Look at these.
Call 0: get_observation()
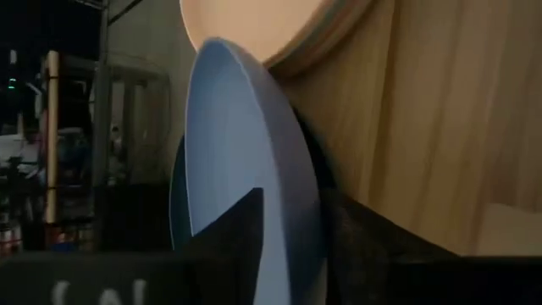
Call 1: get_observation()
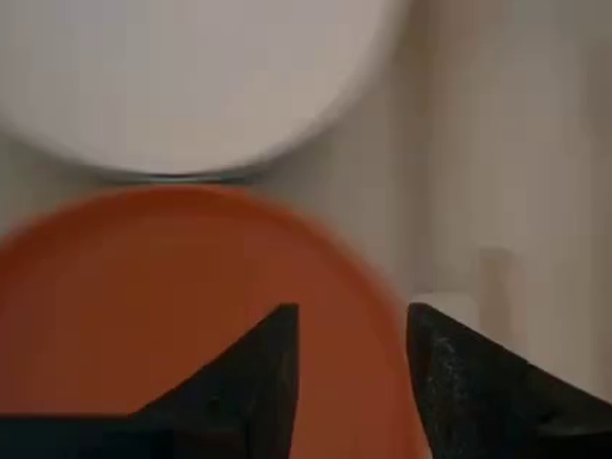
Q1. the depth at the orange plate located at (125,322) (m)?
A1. About 0.210 metres.

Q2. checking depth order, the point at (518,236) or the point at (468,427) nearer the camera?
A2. The point at (468,427).

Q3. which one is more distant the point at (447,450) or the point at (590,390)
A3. The point at (590,390).

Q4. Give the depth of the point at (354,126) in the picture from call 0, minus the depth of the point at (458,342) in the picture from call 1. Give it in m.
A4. 0.077 metres.

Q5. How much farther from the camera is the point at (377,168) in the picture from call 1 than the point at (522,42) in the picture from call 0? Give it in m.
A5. 0.138 metres.

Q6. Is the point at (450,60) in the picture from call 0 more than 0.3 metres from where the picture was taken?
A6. No.

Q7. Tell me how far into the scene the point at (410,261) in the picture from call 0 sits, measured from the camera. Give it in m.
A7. About 0.055 metres.

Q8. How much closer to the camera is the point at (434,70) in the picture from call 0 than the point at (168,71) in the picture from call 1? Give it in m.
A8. 0.033 metres.

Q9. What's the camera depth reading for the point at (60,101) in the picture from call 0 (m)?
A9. About 1.369 metres.

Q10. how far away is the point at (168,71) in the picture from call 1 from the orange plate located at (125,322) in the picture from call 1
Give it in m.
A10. About 0.110 metres.

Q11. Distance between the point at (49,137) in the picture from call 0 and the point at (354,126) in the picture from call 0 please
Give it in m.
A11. About 1.668 metres.

